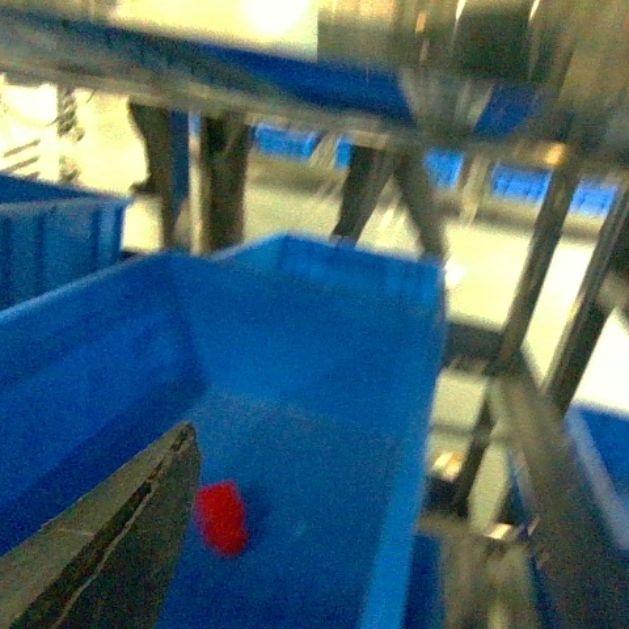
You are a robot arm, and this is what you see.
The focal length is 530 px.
> What depth would a depth sensor at the camera report for the dark blue ribbed crate?
About 18.5 in.
> What width must the gripper clear to close on the red block?
About 1.6 in, judging by the image.
> I want to know how far the red block is from the camera.
I'd estimate 16.8 in.
> From the red block, how far is the dark blue ribbed crate?
About 7.2 in apart.
> The red block — real length?
Around 2.3 in long.
